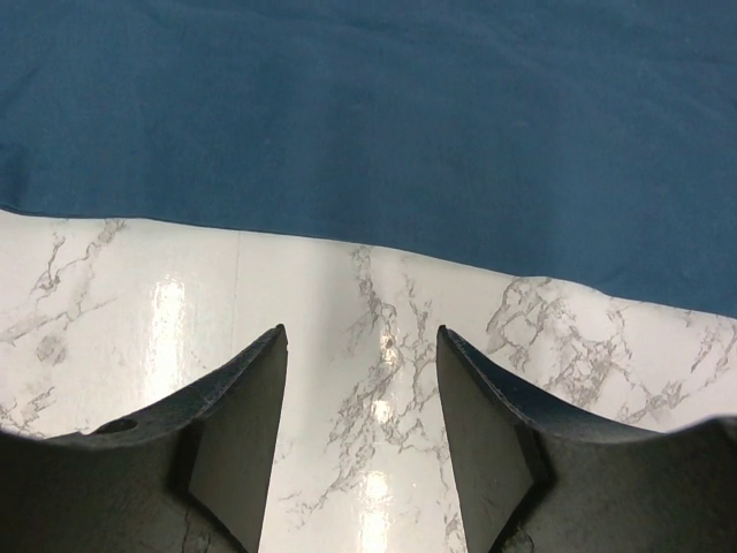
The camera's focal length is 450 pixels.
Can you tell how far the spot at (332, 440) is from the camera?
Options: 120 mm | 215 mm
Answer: 215 mm
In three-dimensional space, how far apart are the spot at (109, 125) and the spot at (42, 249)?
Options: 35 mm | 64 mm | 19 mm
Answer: 64 mm
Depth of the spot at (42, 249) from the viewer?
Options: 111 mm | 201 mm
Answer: 201 mm
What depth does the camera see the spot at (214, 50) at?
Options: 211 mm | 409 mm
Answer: 211 mm
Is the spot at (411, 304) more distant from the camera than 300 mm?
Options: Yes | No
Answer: No
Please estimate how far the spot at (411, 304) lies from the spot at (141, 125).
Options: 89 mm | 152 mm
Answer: 152 mm
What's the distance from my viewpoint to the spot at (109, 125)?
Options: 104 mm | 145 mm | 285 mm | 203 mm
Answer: 203 mm
